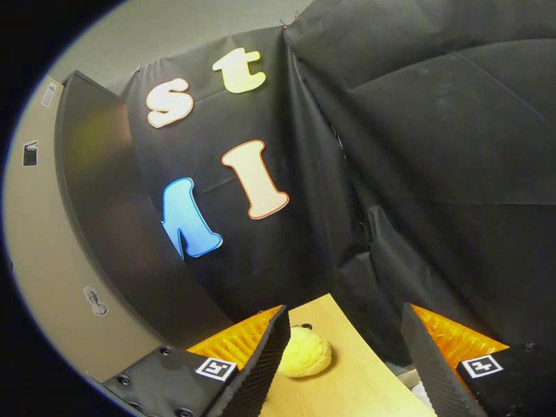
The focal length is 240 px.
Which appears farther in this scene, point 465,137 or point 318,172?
point 318,172

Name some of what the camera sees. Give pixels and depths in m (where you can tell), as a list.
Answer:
- yellow bun (306, 354): 0.433 m
- wooden table (350, 408)

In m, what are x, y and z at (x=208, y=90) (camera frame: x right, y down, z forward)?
(-0.335, -0.548, 0.837)

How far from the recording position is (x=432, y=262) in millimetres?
592

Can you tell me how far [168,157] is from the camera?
802mm

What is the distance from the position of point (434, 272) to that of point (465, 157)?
44.1 centimetres

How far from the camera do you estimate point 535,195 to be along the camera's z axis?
9.25 inches

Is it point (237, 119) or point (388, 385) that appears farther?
point (237, 119)

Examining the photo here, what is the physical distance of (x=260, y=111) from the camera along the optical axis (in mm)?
888

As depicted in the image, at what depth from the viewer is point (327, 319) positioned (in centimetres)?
65.0

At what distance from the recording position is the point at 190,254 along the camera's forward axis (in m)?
0.807

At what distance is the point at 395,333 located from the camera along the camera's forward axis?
73.7 centimetres

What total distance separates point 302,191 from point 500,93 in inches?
30.26

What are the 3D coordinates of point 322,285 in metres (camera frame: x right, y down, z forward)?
(0.176, 0.372, 0.925)

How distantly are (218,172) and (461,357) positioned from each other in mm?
884

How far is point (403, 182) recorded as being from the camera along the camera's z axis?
60.1 cm

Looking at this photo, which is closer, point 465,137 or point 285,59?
point 465,137

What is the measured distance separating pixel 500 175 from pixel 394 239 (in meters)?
0.474
